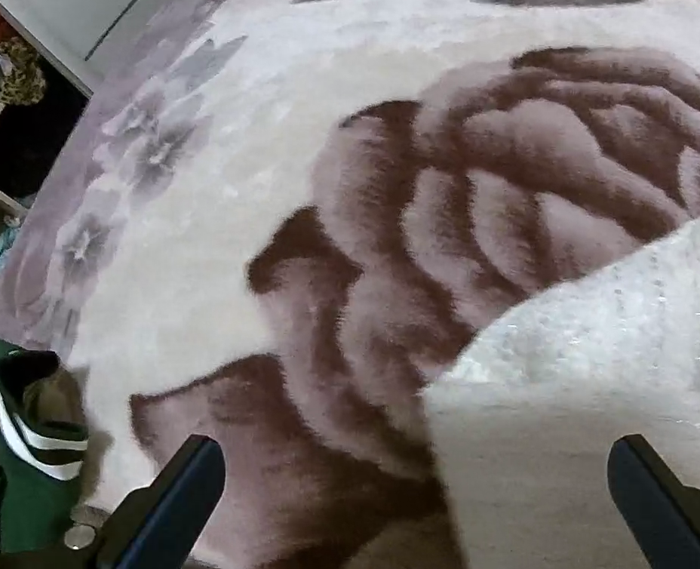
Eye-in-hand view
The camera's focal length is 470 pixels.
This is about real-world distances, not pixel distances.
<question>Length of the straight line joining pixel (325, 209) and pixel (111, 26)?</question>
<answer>113.8 cm.</answer>
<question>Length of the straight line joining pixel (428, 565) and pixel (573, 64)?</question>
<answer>29.4 cm.</answer>
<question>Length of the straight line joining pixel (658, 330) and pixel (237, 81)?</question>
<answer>37.4 cm.</answer>
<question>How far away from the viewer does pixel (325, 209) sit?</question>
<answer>26.4 cm.</answer>
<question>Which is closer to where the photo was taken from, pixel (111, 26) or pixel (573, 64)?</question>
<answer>Pixel (573, 64).</answer>
